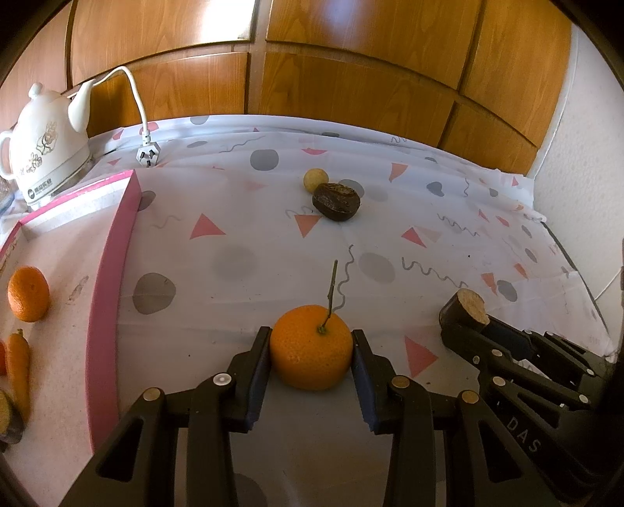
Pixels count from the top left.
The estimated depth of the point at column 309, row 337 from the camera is 9.8 cm.
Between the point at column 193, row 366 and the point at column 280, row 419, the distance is 4.9 cm.
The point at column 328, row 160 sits 24.9 cm from the camera.
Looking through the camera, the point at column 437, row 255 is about 20.3 cm away.
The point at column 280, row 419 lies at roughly 9.4 cm from the camera.
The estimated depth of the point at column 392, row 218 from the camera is 22.8 cm.
